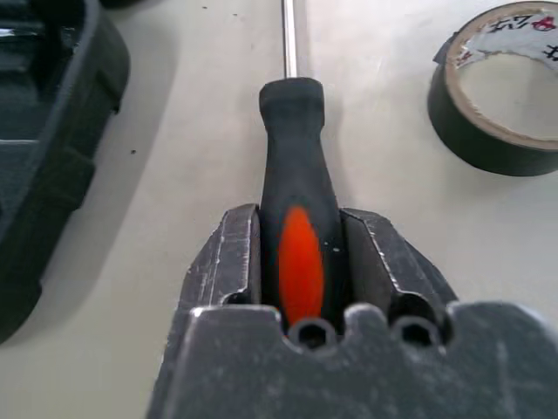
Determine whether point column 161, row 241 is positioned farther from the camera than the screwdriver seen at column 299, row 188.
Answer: Yes.
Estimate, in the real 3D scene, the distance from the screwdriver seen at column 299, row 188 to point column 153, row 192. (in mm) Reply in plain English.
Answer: Straight-line distance, the screwdriver seen at column 299, row 188 to point column 153, row 192: 55 millimetres.
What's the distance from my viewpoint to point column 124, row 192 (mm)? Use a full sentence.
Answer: The camera sees point column 124, row 192 at a depth of 118 millimetres.
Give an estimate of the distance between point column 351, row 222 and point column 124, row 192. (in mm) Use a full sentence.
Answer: A string stretched from point column 351, row 222 to point column 124, row 192 would measure 78 millimetres.
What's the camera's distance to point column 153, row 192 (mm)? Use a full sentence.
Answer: The distance between the camera and point column 153, row 192 comes out to 117 millimetres.
